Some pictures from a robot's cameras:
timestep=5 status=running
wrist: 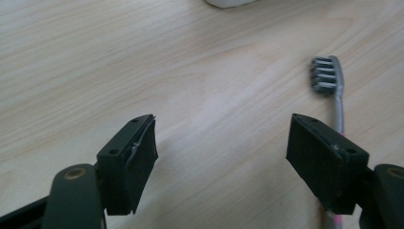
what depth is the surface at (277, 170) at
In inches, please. 4.9 inches.
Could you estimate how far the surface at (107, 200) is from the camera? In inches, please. 2.7 inches.
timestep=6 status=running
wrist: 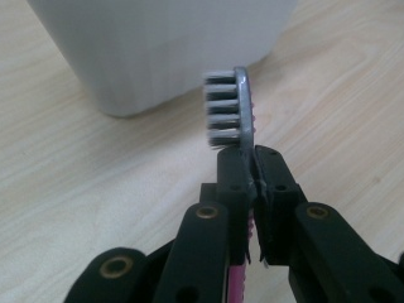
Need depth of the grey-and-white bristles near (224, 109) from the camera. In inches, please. 4.3 inches.
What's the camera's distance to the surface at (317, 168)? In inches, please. 7.7 inches.
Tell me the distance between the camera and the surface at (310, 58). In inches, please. 8.9 inches.
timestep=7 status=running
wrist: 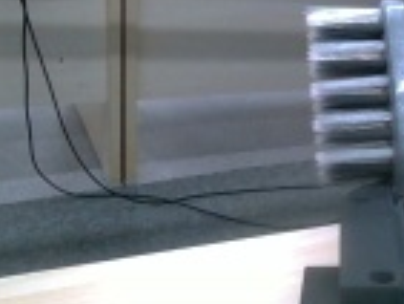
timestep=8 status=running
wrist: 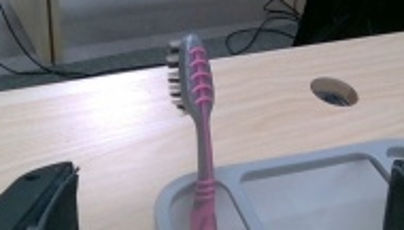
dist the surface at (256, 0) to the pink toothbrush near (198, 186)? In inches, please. 81.0 inches.
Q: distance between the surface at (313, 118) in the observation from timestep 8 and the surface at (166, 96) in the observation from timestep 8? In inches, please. 5.4 inches.
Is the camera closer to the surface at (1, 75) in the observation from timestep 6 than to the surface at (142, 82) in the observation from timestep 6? Nope.
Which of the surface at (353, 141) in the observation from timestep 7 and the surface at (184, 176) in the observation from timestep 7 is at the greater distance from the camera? The surface at (184, 176) in the observation from timestep 7.
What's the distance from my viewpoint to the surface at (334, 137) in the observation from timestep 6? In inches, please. 8.1 inches.
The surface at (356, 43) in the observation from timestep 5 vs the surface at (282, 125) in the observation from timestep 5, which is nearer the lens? The surface at (282, 125) in the observation from timestep 5.
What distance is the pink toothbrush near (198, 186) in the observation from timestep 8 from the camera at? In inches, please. 7.3 inches.
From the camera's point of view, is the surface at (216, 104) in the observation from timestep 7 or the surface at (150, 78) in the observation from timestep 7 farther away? The surface at (216, 104) in the observation from timestep 7.
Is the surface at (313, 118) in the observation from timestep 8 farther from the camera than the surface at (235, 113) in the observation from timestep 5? Yep.
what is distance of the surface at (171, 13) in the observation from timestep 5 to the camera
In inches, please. 6.2 inches.
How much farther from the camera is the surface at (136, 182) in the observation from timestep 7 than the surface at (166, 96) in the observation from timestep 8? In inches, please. 51.5 inches.
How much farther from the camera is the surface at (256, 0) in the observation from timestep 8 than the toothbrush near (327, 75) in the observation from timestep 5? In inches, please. 79.4 inches.
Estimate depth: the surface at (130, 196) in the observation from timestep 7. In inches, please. 66.0 inches.
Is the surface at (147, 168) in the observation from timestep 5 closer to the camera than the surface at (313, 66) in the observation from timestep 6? Yep.
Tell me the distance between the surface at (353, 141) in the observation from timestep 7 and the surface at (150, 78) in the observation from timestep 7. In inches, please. 57.9 inches.
